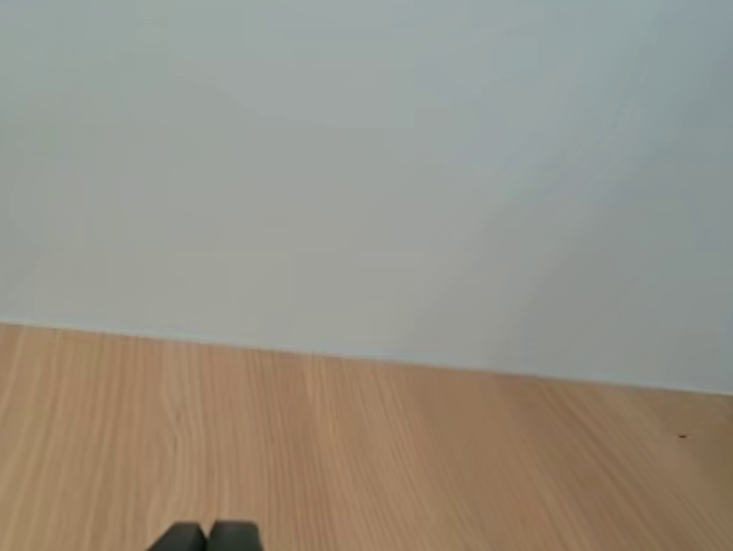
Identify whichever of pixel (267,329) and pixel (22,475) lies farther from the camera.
Pixel (267,329) sits farther back.
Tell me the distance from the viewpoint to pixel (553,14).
Looks like 400 mm.
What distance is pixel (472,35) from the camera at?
396 mm, roughly.
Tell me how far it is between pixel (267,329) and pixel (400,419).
They're about 97 mm apart.
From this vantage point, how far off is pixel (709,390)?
Somewhere near 544 mm.
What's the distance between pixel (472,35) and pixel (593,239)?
The distance is about 148 mm.
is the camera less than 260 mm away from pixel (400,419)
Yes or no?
no
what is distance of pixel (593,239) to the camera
Somewhere near 467 mm.
